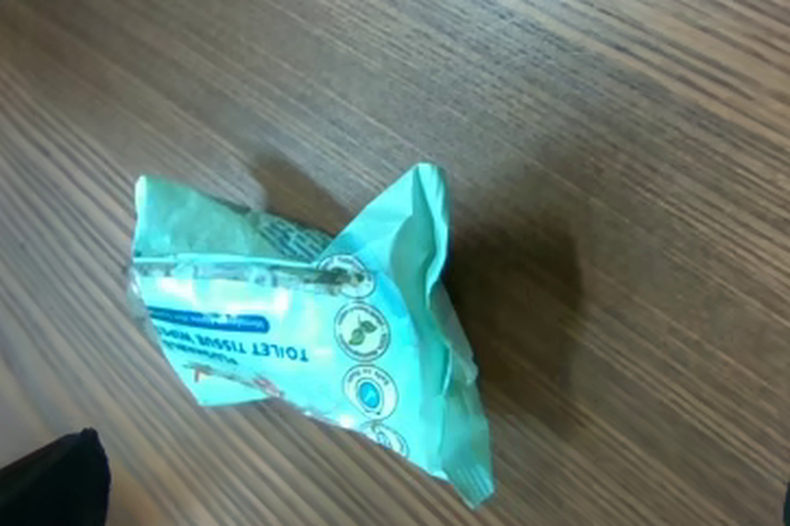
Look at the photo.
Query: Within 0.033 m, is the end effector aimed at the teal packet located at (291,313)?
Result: Nope.
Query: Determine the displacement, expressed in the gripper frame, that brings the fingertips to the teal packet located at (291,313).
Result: 0.038 m left, then 0.023 m down, then 0.074 m forward.
